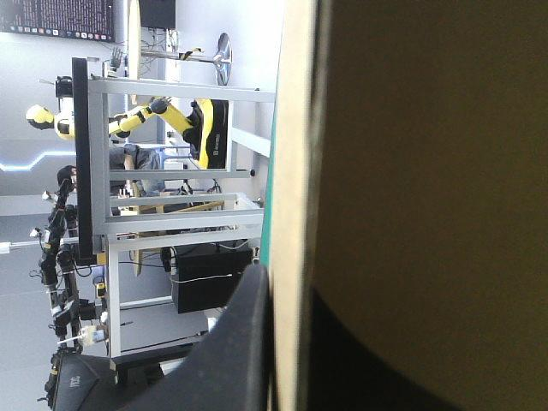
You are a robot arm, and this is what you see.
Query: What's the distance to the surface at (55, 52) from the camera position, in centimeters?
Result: 436.5
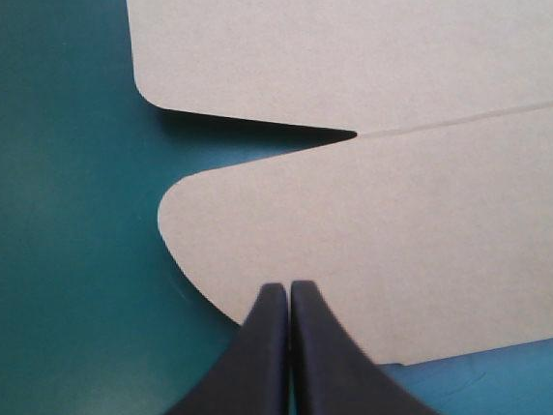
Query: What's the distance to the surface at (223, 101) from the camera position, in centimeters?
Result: 23.8
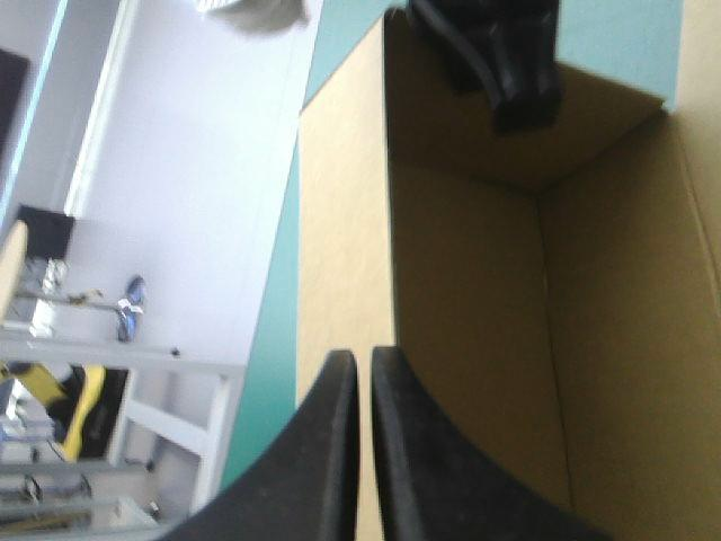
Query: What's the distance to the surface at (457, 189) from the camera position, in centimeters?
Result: 32.6
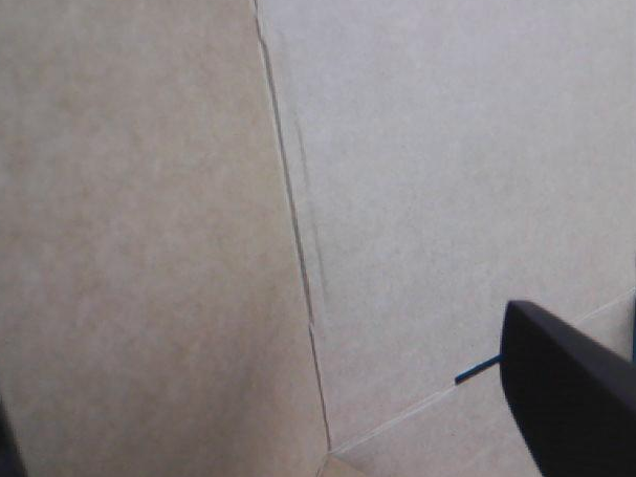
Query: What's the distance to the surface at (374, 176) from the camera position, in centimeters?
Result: 18.5
